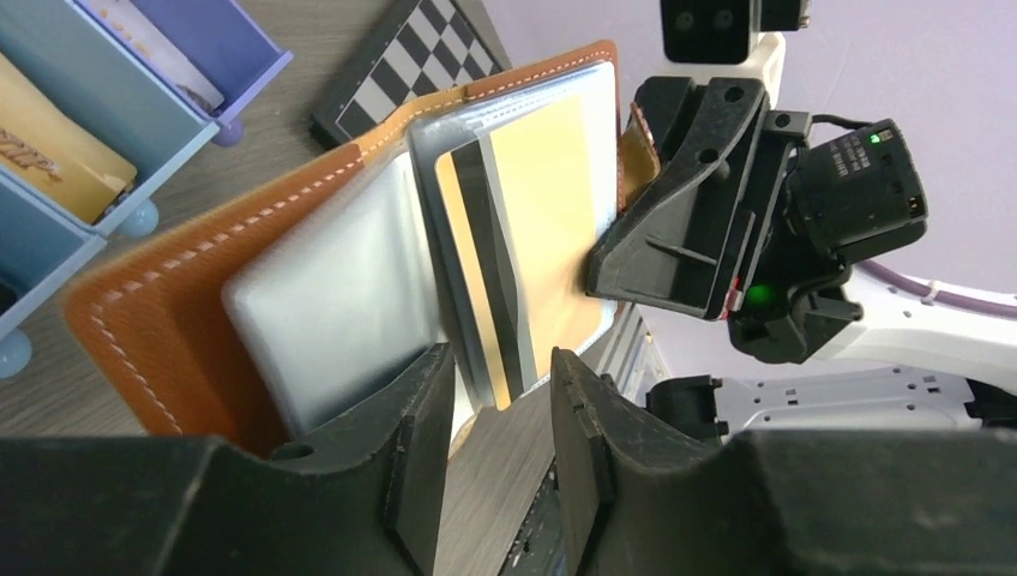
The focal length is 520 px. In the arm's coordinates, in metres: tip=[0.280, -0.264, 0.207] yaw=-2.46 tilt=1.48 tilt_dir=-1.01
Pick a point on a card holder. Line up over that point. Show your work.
Card holder: at (146, 317)
Spot straight below the gripper: (489, 355)
Offset right in the picture ~ -0.083 m
Offset up in the picture ~ -0.020 m (measured parallel to the ground, though from here the point appears above the landing spot)
Picture right, in the arm's axes = (cos(yaw), sin(yaw)) = (cos(-2.46), sin(-2.46)) = (-0.777, -0.630)
Picture up, in the arm's axes = (-sin(yaw), cos(yaw)) = (0.630, -0.777)
Move = offset right * picture right + offset up * picture up = -0.083 * (-0.777, -0.630) + (-0.020) * (0.630, -0.777) = (0.052, 0.068) m
Goal = tip + move = (0.280, -0.264) + (0.052, 0.068) = (0.332, -0.196) m
Distance to move = sqrt(0.052**2 + 0.068**2) = 0.086 m
Lined up already (within 0.02 m)? 0.086 >= 0.02, so no
